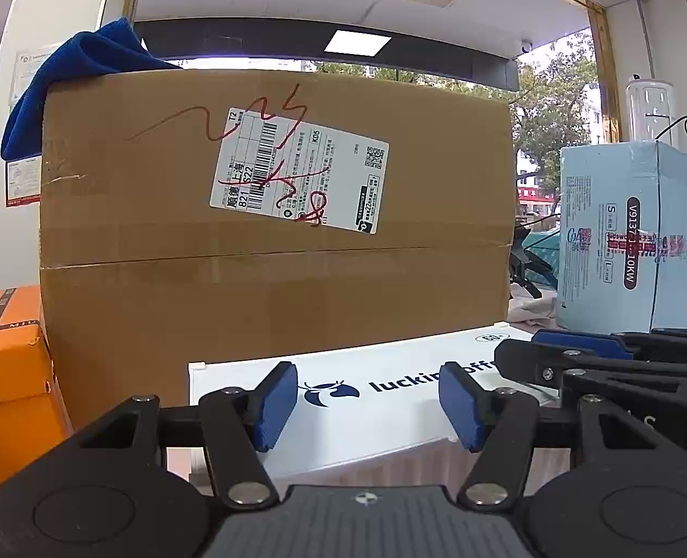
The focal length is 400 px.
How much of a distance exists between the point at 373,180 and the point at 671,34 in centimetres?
316.8

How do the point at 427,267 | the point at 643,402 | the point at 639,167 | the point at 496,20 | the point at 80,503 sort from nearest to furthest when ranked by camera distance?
the point at 80,503 → the point at 643,402 → the point at 427,267 → the point at 639,167 → the point at 496,20

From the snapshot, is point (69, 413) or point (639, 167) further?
point (639, 167)

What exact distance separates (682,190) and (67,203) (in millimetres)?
692

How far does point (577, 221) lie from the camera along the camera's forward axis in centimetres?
50.3

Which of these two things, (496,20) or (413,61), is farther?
(413,61)

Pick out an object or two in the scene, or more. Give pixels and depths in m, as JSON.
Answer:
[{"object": "tall brown cardboard box", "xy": [268, 295], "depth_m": 0.297}, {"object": "blue cloth", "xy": [78, 72], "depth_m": 0.220}]

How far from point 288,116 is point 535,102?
4.277 m

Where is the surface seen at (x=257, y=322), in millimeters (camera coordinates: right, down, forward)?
(-65, 32, 298)

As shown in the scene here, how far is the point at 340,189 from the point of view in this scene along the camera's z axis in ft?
0.993

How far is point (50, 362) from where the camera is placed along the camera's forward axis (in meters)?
0.229

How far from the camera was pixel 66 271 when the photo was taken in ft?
0.802

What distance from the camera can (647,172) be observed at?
0.385 m

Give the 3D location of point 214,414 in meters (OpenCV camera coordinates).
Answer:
(-0.031, 0.032, 0.090)

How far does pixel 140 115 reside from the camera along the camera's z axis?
0.821 ft

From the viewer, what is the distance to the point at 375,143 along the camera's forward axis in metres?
0.308

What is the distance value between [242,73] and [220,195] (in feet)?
0.314

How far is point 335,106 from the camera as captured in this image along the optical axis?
0.294 meters
